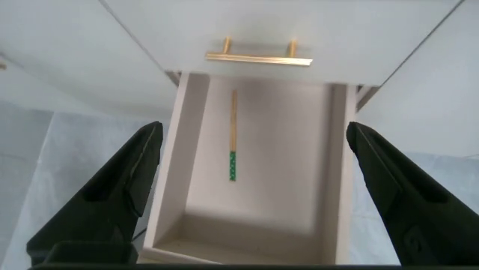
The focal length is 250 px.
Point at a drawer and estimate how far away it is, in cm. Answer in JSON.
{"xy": [358, 36], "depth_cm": 30.2}
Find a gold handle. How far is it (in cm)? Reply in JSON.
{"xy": [220, 56], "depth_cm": 36.6}
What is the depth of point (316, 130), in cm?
58.0
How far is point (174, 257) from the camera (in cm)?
44.9
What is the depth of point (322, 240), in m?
0.54
